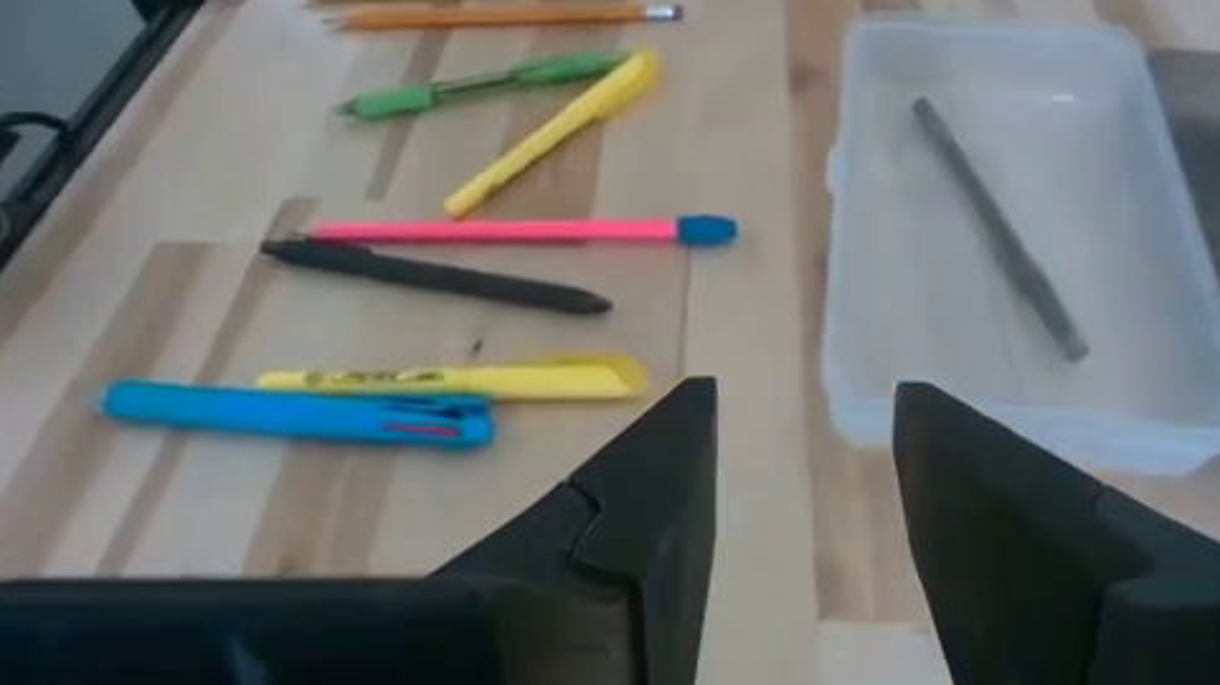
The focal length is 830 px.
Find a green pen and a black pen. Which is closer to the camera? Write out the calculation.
Green pen: pixel (584, 64), depth ≈ 40.7 cm
Black pen: pixel (348, 260), depth ≈ 32.4 cm
Compare the depths: 32.4 < 40.7
Closer to the camera: black pen
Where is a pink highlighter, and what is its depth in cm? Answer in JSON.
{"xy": [691, 229], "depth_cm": 33.6}
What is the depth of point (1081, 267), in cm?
32.8
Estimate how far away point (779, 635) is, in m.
0.242
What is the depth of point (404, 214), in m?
0.349
